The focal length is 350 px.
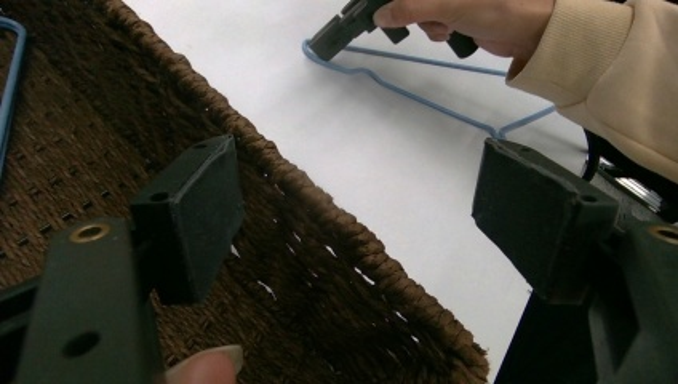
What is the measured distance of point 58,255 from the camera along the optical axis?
64 millimetres

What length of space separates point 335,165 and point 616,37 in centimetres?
22.4

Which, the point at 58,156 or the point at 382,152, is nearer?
the point at 58,156

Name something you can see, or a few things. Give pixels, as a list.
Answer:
- hanger wire [416,96]

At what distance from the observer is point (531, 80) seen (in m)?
0.28

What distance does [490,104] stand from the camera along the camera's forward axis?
394 millimetres

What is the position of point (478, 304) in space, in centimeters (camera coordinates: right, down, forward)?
(10.1, 8.2, 25.1)

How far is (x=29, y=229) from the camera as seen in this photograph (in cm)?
18.9

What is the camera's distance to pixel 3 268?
177 millimetres

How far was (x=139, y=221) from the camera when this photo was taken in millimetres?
73

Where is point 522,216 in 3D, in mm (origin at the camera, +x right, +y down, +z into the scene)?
(49, 7, 92)

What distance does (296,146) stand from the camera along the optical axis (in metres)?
0.28

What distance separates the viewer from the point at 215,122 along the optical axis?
0.13 m

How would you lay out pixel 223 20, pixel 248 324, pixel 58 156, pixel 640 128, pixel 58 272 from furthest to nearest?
1. pixel 223 20
2. pixel 640 128
3. pixel 58 156
4. pixel 248 324
5. pixel 58 272

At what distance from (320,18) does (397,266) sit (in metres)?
0.35

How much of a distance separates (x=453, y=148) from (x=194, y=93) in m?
0.27

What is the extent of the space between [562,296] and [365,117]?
258 mm

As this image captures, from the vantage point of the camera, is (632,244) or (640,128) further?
(640,128)
